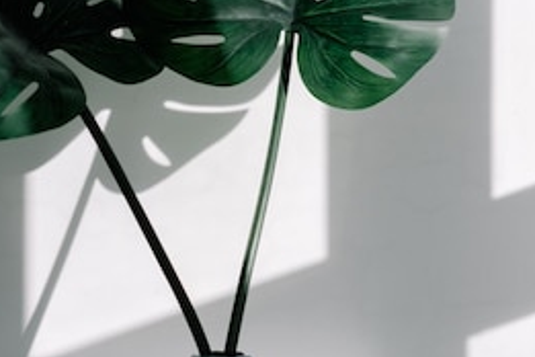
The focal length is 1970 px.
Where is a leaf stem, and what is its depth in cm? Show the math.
Position in the image: (263, 200)
Edges: (230, 355), (292, 31)
Span in pixels = √((292 − 230)² + (355 − 31)²) = 330 px
Real span ≈ 29.3 cm
Distance from the camera = focal length × real span ÷ span in pixels = 1970 × 29.3 ÷ 330 = 174.9 cm
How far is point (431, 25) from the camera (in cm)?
183.3
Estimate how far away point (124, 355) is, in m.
1.941
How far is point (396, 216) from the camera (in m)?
1.959
